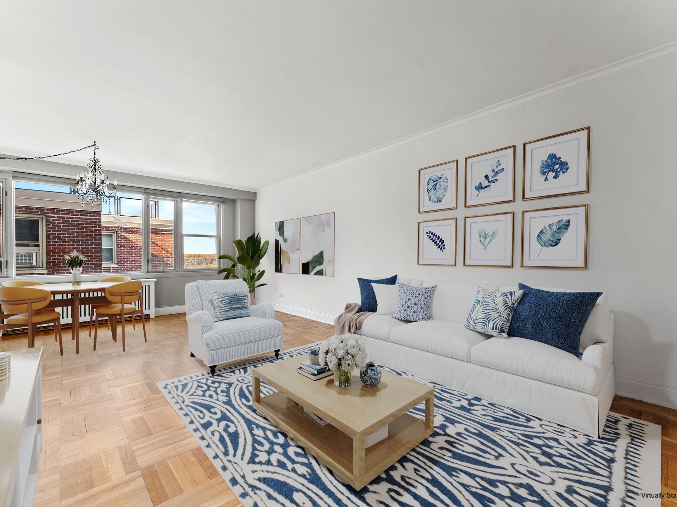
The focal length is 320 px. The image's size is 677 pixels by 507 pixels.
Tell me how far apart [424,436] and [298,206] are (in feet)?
15.1

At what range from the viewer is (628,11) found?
208 cm

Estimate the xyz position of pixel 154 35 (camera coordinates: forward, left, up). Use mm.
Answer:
(2137, 1247, 1475)

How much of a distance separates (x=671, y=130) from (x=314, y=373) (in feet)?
10.4

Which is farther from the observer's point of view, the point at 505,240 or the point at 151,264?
the point at 151,264

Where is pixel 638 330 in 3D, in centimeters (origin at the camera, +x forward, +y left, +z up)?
(265, -235, -61)

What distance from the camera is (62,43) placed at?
2188 millimetres

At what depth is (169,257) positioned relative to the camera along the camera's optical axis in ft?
20.5

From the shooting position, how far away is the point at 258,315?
359 cm

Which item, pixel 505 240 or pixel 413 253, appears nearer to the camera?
pixel 505 240

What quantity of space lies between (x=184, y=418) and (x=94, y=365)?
5.81ft

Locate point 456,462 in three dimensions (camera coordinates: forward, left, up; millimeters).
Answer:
(1841, -655, -1169)

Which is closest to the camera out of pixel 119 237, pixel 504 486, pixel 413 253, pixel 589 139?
pixel 504 486

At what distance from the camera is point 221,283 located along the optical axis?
11.8 ft

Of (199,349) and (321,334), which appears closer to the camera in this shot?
(199,349)

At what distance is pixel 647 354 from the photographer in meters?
2.61

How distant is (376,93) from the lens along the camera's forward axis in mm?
3001

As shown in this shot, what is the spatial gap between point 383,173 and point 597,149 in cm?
229

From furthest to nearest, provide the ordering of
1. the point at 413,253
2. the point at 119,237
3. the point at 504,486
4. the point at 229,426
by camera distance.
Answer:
the point at 119,237, the point at 413,253, the point at 229,426, the point at 504,486

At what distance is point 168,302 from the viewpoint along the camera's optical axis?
6119mm

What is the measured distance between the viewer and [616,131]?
8.98 ft

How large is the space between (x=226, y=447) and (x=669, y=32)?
4.00 meters

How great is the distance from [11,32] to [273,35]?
1754mm
